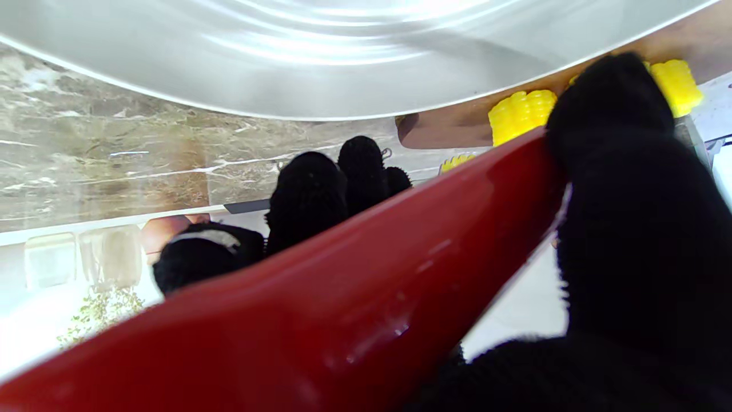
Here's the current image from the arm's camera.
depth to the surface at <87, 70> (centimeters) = 8.8
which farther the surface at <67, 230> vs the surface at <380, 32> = surface at <67, 230>
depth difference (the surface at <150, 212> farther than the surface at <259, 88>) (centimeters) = 30.3
